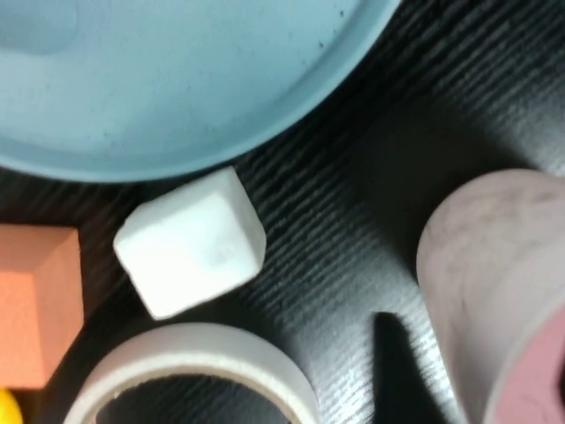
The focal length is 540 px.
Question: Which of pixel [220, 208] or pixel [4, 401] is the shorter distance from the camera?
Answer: Pixel [220, 208].

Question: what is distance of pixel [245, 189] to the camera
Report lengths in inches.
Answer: 6.7 in.

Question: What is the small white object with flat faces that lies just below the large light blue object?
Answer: It is a white cube-shaped block.

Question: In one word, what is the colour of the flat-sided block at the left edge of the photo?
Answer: Orange

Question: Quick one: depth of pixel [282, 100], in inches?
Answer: 6.2 in.

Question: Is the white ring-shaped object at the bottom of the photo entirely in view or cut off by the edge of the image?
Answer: Cut off by the edge

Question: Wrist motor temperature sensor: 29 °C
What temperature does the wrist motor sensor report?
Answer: 29 °C

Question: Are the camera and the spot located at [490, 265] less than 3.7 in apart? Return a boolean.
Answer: False

